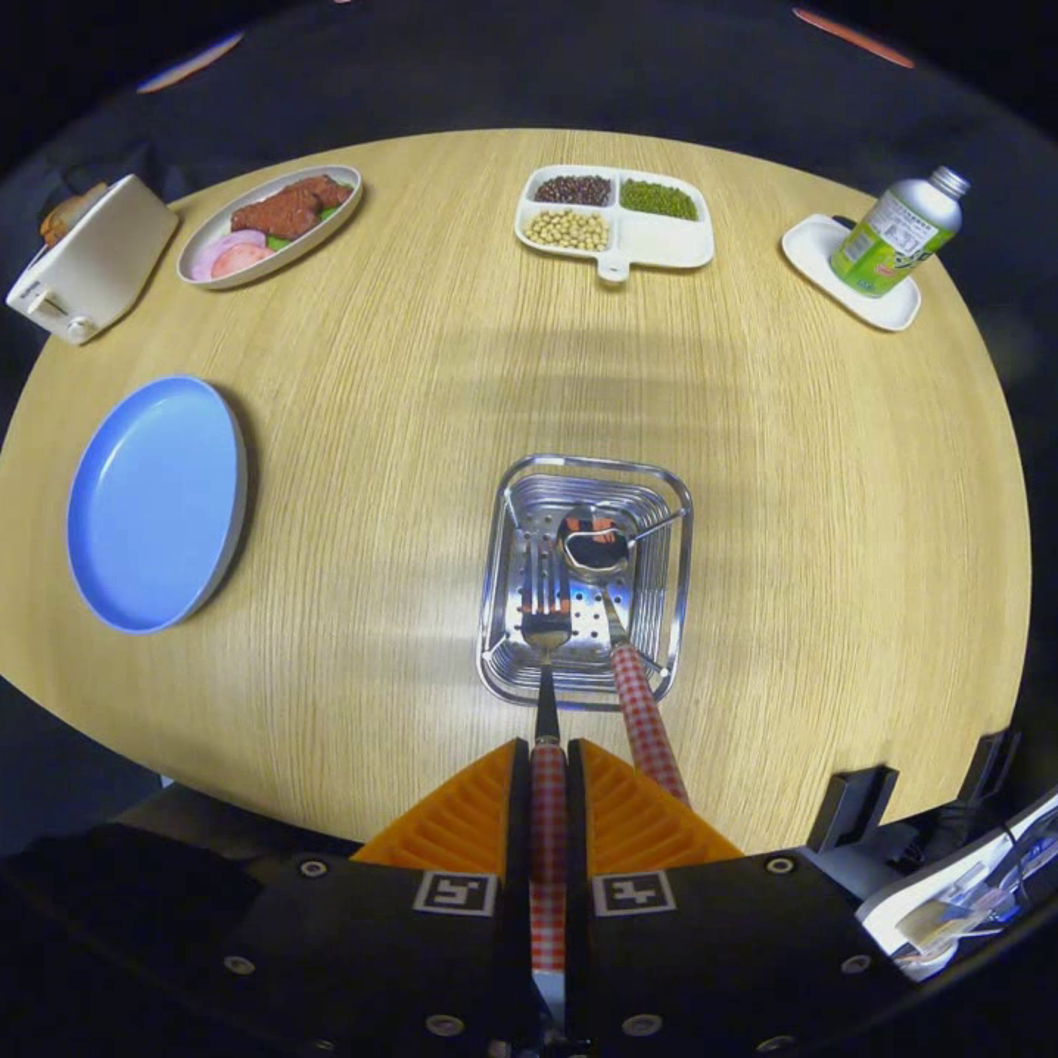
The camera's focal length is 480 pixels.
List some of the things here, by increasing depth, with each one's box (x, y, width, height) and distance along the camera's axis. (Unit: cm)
- metal tray: [477, 454, 216, 256]; 27.4 cm
- white divided plate: [513, 165, 202, 118]; 29.0 cm
- white divided plate: [781, 214, 140, 118]; 29.5 cm

